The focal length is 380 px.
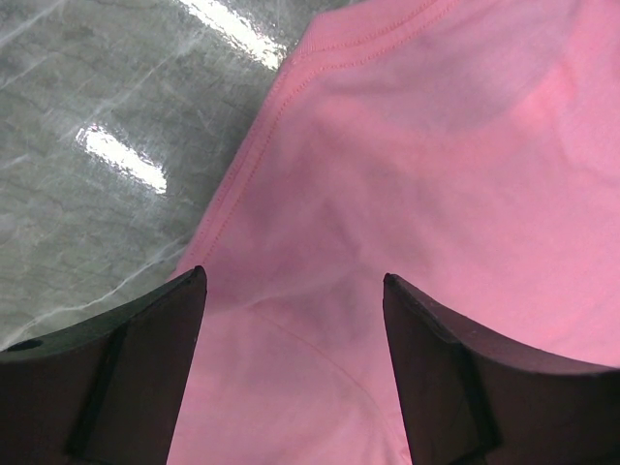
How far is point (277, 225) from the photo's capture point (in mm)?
187

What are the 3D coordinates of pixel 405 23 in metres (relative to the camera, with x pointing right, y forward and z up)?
(0.042, 0.164, 0.092)

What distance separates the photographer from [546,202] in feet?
0.692

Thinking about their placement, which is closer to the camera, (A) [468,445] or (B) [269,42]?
(A) [468,445]

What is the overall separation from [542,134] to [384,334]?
13.8cm

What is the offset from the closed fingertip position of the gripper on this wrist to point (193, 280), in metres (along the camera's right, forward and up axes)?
(-0.035, -0.015, 0.002)

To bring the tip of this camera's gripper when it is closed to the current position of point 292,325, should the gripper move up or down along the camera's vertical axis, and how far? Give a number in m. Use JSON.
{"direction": "down", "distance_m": 0.032}

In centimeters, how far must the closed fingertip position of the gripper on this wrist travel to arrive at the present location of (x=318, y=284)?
5.5

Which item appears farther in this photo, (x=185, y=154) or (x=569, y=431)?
(x=185, y=154)

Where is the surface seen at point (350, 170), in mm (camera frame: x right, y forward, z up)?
(20, 184, 31)

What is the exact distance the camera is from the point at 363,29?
0.530 ft

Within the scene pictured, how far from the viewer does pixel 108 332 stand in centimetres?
8.4

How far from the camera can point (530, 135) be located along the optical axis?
0.638 ft

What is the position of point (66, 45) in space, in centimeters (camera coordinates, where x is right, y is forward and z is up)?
(-9.4, 14.6, 7.4)

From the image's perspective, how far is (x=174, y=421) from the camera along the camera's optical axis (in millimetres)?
118

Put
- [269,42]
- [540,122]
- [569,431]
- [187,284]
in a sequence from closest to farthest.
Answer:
[569,431] < [187,284] < [269,42] < [540,122]

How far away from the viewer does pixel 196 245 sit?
183 mm

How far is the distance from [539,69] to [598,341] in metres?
0.191

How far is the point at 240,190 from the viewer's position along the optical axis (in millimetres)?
178

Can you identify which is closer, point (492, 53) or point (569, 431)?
point (569, 431)

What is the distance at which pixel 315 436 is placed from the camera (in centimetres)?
24.1

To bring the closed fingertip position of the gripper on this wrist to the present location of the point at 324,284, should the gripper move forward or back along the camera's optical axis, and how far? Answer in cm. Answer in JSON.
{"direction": "forward", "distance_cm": 5.4}

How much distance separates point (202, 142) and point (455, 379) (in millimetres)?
138

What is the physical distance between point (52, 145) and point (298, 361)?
0.531 ft

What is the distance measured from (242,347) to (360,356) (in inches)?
2.76

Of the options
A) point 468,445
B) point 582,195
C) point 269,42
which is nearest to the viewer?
point 468,445

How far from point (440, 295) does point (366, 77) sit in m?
0.128
